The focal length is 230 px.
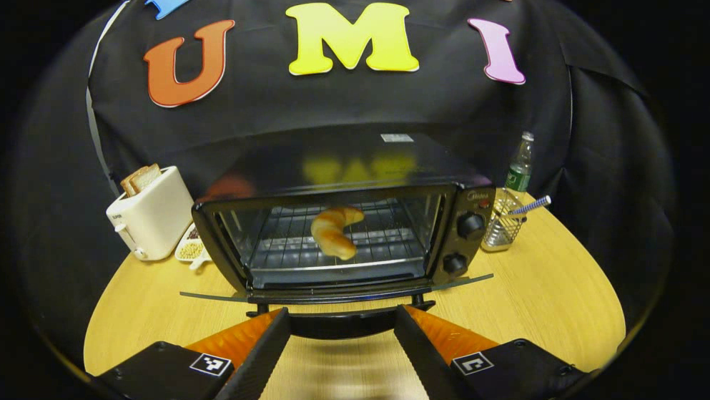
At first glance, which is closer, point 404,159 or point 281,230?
point 404,159

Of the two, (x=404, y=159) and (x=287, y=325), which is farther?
(x=404, y=159)

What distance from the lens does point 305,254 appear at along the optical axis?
1.031 feet

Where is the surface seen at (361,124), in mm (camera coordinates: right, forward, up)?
(18, 569, 223)

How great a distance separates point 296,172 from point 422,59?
0.540 meters

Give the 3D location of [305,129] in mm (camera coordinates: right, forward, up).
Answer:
(-125, 553, 208)

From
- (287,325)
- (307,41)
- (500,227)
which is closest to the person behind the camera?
(287,325)

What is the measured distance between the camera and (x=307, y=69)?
48.0 centimetres

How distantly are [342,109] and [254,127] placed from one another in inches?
9.20

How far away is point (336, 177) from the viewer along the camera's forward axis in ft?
0.737

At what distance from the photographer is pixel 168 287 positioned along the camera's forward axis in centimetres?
28.2

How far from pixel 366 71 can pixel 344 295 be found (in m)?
0.571

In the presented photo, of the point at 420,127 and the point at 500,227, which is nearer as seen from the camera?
the point at 500,227

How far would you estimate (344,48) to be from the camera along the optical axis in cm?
46.5

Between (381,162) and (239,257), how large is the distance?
0.704 feet

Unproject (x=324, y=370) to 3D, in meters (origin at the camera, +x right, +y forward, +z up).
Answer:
(-0.033, 0.193, -0.223)

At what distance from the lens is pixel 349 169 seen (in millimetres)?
241

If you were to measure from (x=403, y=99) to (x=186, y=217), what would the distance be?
64.7 centimetres

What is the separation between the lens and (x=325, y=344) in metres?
0.227

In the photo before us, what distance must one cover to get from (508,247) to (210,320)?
1.712ft

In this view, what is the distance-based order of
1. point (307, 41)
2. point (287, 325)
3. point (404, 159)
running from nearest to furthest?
point (287, 325) → point (404, 159) → point (307, 41)

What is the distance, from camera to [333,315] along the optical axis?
5.31 inches

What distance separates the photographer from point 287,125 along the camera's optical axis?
542 mm
